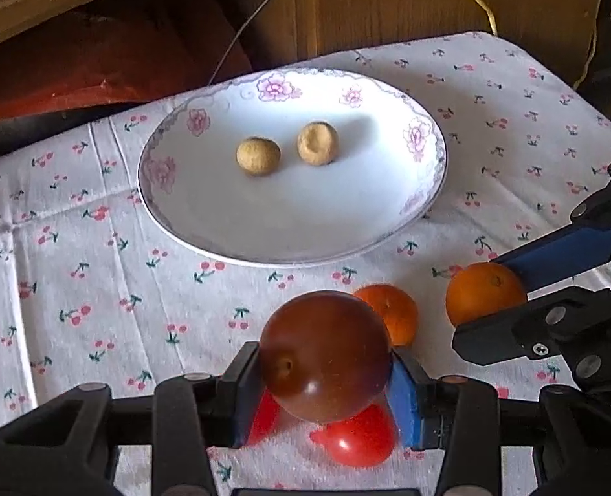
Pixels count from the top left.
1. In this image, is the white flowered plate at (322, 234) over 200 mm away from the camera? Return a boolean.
True
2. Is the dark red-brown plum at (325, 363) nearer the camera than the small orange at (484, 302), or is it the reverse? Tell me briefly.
The dark red-brown plum is in front.
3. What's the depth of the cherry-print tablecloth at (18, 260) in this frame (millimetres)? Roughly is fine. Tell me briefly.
266 mm.
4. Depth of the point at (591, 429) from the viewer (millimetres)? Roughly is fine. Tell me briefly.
Looks like 77 mm.
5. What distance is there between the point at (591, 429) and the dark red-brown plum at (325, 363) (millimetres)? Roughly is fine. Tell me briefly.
About 75 mm, straight-line.
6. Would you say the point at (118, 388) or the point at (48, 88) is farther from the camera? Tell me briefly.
The farther one is the point at (48, 88).
